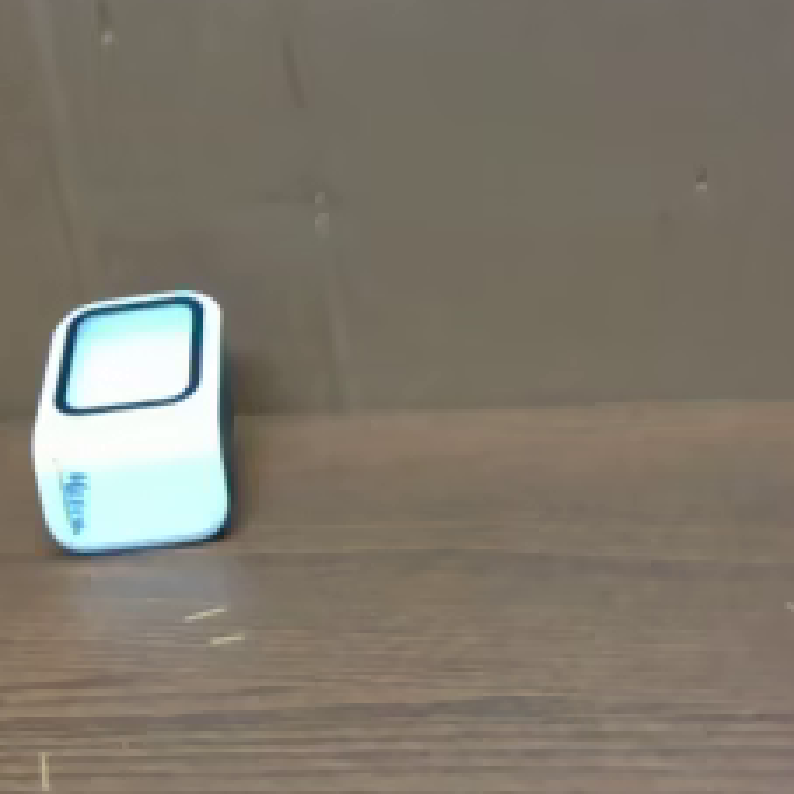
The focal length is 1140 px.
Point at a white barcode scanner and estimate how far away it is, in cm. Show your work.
Pixel: (131, 424)
Edge pixels: (38, 431), (229, 413)
Size in pixels = √((229 − 38)² + (431 − 413)²) = 192 px
Physical size ≈ 9.2 cm
Distance from the camera = focal length × physical size ÷ size in pixels = 1140 × 9.2 ÷ 192 = 54.6 cm
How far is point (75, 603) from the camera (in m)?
0.512
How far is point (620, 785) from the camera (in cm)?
35.8
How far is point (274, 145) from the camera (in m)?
0.612
